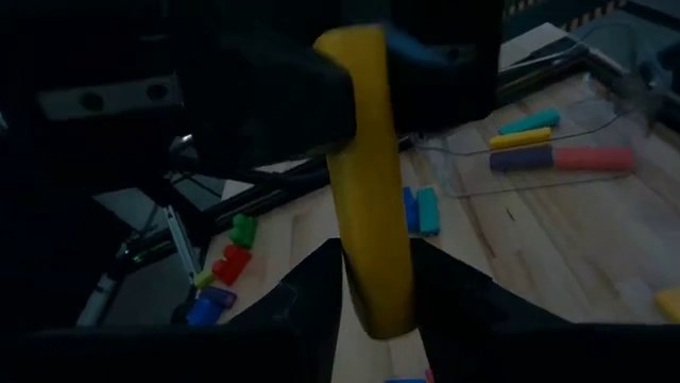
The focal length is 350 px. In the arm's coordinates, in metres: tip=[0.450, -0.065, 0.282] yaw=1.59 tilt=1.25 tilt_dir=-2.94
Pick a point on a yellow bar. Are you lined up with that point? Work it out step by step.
Yellow bar: pixel (513, 139)
Going straight down, the gripper lands: below the picture
Offset right in the picture ≈ 0.117 m
Offset up in the picture ≈ 0.334 m
Picture right, in the arm's axes = (cos(yaw), sin(yaw)) = (cos(1.59), sin(1.59)) = (-0.019, 1.000)
Picture up, in the arm's axes = (-sin(yaw), cos(yaw)) = (-1.000, -0.019)
Move = offset right · picture right + offset up · picture up = 0.117 · (-0.019, 1.000) + 0.334 · (-1.000, -0.019) = (-0.336, 0.111) m
Goal = tip + move = (0.450, -0.065) + (-0.336, 0.111) = (0.114, 0.046) m
Distance to move = √((-0.336)² + 0.111²) = 0.354 m
Lined up (within 0.02 m)? 0.354 ≥ 0.02, so no
